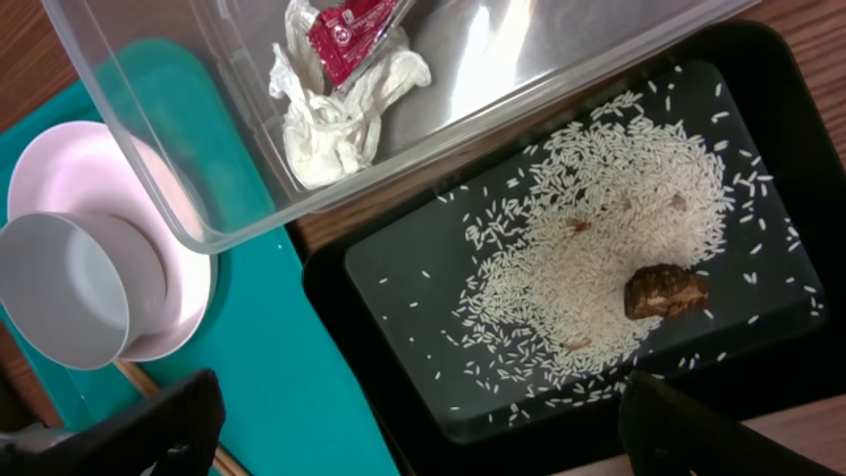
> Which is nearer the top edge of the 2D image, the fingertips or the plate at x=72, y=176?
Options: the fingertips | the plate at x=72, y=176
the plate at x=72, y=176
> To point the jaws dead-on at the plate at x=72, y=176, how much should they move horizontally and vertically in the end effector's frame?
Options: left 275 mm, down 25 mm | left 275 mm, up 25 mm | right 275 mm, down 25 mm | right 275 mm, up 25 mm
left 275 mm, down 25 mm
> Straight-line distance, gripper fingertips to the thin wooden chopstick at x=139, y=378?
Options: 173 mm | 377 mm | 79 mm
377 mm
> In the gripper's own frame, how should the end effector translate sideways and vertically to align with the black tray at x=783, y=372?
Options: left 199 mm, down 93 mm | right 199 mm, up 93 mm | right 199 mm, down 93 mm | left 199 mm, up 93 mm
right 199 mm, down 93 mm
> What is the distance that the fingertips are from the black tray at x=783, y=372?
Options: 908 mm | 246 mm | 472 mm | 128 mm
246 mm
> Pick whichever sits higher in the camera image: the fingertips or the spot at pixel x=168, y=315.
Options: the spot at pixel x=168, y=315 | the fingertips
the spot at pixel x=168, y=315
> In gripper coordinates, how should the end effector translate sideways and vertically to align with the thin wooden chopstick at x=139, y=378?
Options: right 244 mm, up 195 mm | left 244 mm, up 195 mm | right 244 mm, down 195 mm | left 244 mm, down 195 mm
left 244 mm, down 195 mm
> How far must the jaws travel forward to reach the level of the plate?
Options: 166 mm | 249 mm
249 mm
